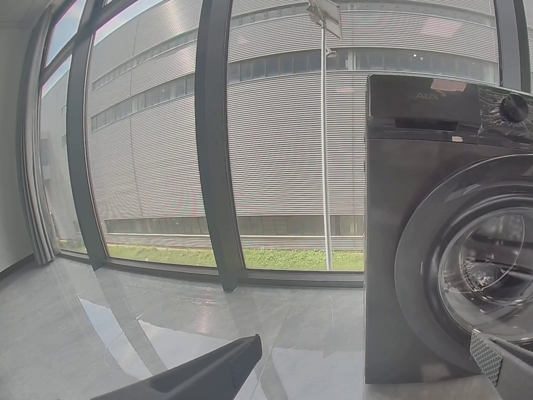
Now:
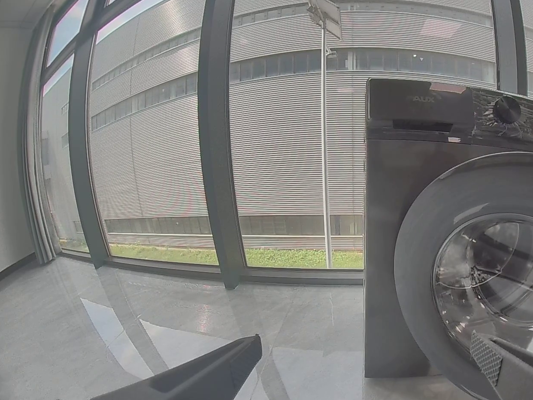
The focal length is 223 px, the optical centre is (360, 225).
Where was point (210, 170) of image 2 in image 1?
[209, 170]
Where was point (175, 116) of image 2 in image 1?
[175, 115]
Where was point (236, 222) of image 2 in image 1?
[234, 223]
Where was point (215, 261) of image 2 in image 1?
[213, 263]
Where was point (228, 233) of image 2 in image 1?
[226, 234]
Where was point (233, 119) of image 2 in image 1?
[232, 118]
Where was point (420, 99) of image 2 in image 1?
[424, 96]
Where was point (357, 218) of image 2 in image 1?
[357, 218]
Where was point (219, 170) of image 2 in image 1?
[219, 170]
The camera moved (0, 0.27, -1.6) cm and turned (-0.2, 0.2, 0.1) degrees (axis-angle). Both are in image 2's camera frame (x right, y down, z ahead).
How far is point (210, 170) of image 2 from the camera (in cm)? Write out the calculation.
Same point in image 1: (209, 170)
Lens distortion: too large to triangulate
Depth by eye ≈ 92.0 cm
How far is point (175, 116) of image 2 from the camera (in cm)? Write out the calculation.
Same point in image 1: (175, 115)
Lens distortion: too large to triangulate
Depth by eye ≈ 96.6 cm
